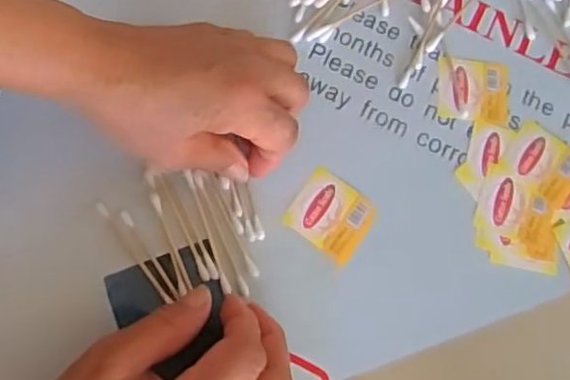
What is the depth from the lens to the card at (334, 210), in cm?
36.8
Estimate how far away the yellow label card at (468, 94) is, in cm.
40.1
